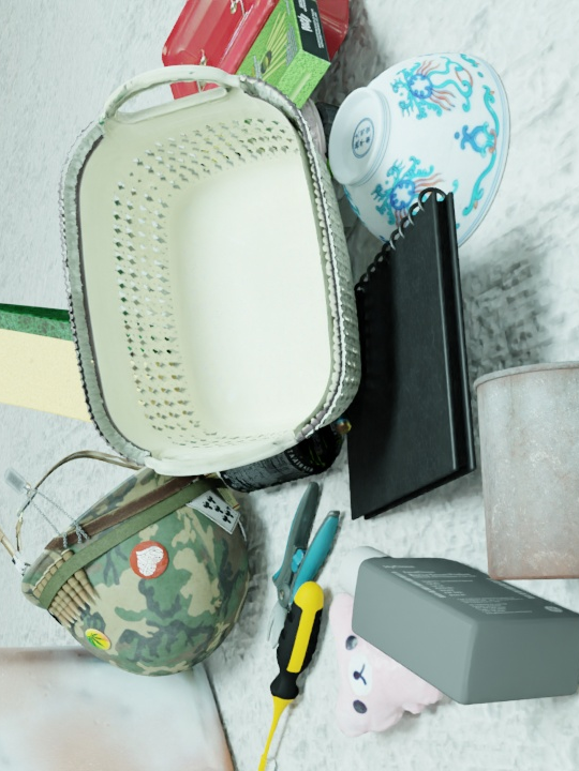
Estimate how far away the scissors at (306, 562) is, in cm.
79.7
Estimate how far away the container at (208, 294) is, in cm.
66.2
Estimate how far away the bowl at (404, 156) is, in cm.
67.7
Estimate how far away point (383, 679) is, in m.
0.634
